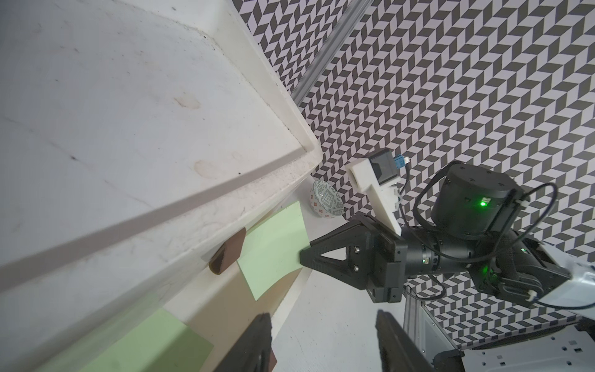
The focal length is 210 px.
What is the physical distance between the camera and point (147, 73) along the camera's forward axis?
0.445 ft

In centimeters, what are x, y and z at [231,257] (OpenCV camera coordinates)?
(-6.2, 4.0, 15.3)

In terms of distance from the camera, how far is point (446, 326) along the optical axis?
0.753m

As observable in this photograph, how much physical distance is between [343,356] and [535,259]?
0.352 meters

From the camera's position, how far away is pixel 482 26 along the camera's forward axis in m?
0.480

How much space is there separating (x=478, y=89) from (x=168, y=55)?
644 mm

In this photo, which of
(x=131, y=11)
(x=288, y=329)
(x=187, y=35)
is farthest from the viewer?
(x=288, y=329)

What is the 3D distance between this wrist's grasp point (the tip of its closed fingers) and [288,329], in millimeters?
318

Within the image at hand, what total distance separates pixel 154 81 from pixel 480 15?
0.672 meters

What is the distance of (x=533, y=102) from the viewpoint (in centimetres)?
48.1

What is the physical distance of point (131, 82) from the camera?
0.407 feet

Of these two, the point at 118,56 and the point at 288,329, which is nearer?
the point at 118,56

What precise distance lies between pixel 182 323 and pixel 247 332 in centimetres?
16.7

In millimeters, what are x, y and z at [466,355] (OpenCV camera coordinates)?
(295, 285, 407)

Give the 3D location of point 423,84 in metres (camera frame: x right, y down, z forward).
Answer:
(0.287, -0.293, 0.559)

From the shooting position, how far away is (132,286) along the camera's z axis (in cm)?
7.2

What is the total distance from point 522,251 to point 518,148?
444mm

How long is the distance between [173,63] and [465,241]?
321mm

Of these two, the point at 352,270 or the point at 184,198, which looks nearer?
the point at 184,198

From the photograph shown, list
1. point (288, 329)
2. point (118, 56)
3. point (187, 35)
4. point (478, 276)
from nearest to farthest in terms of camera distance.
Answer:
point (118, 56) → point (187, 35) → point (478, 276) → point (288, 329)

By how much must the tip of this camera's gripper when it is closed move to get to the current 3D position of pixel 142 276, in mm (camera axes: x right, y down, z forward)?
(-63, -25, -20)

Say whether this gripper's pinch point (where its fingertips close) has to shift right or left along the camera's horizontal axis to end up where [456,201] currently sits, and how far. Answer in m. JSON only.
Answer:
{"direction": "right", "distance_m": 0.143}

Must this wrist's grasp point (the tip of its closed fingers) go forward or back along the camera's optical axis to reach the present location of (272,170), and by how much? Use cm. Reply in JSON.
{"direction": "forward", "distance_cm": 7.6}

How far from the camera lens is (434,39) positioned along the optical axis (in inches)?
20.55

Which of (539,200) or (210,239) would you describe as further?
(539,200)

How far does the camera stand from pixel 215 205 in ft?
0.356

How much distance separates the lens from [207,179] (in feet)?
0.406
